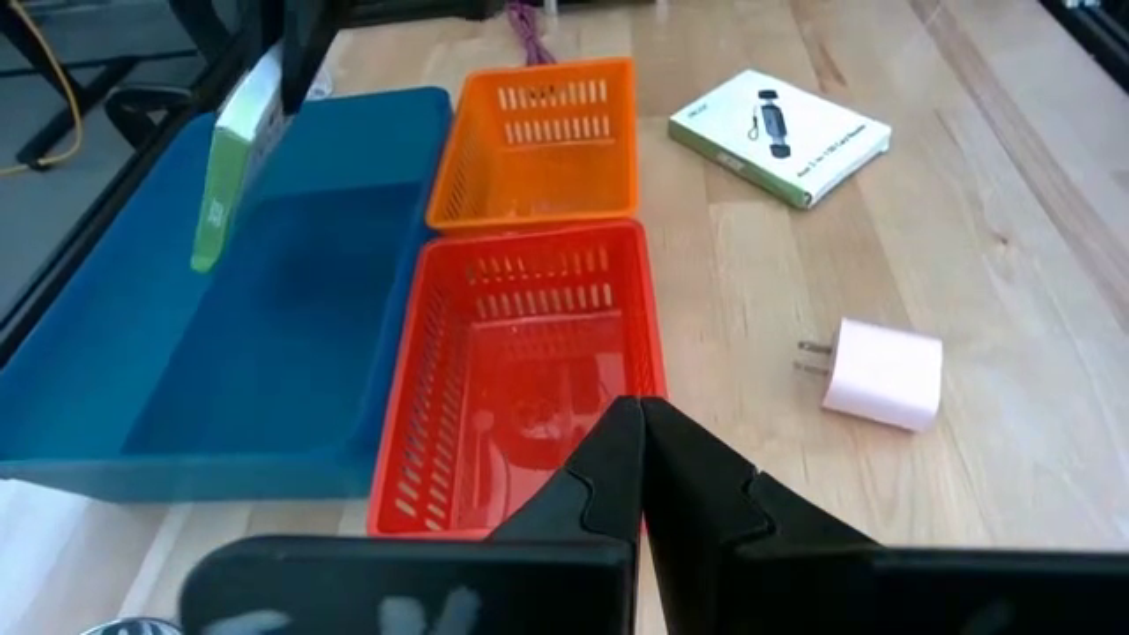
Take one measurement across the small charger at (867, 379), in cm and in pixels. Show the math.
Actual size ≈ 4.2 cm
Opposite edges: (860, 417), (879, 328)
Size in the image = √((879 − 860)² + (417 − 328)²) = 91 px
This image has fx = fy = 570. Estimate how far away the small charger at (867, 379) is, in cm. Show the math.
Depth = focal length × actual size / size in the image = 570 × 4.2 / 91 = 26.3 cm
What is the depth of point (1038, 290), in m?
0.291
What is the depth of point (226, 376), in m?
0.322
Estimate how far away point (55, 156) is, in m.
2.088
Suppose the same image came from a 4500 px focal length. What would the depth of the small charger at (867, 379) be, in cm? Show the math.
Depth = focal length × actual size / size in the image = 4500 × 4.2 / 91 = 207.7 cm
